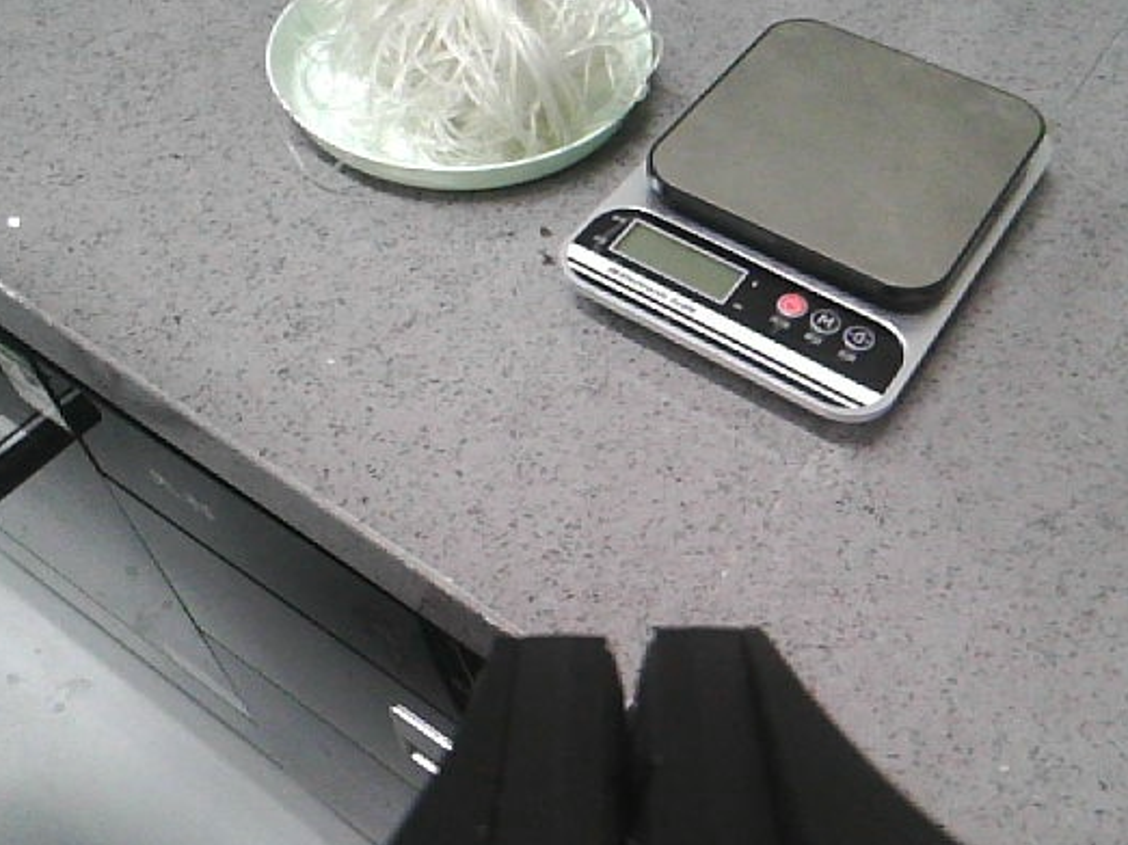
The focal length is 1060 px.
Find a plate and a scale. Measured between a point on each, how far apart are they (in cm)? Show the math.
Plate: pixel (297, 31), depth ≈ 52.1 cm
Scale: pixel (807, 230), depth ≈ 42.4 cm
Gap in the image plane ≈ 25.7 cm
Depth gap = 52.1 − 42.4 = 9.7 cm
Total distance = √(gap in the image plane² + depth gap²) = √(25.7² + 9.7²) = 27.5 cm
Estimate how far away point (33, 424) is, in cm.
67.1
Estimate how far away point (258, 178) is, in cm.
48.4
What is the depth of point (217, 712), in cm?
115.6
